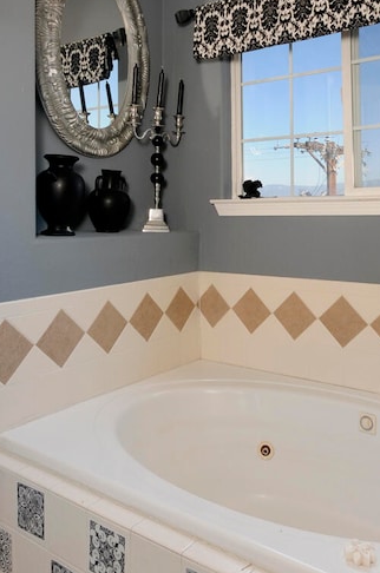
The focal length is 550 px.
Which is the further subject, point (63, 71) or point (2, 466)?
point (63, 71)

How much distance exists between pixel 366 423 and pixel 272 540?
94cm

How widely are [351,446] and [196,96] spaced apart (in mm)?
1789

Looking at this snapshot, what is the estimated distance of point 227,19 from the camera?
2.48m

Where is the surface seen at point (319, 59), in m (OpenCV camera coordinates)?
(0.61, -1.06, 2.39)

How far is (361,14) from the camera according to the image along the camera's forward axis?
2057mm

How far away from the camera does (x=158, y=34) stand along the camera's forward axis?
2793 millimetres

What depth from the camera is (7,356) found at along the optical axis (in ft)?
6.64

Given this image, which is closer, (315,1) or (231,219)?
(315,1)

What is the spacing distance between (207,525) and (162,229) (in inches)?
61.4

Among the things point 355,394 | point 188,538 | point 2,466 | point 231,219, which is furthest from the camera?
point 231,219

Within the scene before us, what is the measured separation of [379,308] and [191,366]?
0.96m

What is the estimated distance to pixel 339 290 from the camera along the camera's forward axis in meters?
2.36

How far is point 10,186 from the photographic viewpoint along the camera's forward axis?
1964mm

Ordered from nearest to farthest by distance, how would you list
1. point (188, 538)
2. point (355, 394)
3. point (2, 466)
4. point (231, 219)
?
point (188, 538), point (2, 466), point (355, 394), point (231, 219)

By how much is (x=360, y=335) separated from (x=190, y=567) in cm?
126

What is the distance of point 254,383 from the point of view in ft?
7.97

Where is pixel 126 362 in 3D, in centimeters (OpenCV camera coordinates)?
(-26, 31, 246)

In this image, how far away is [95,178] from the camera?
259 centimetres

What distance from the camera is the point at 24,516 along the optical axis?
1816 millimetres

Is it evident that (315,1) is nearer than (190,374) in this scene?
Yes

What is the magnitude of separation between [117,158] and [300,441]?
153cm

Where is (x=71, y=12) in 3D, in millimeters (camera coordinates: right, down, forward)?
(-531, -1227, 2314)
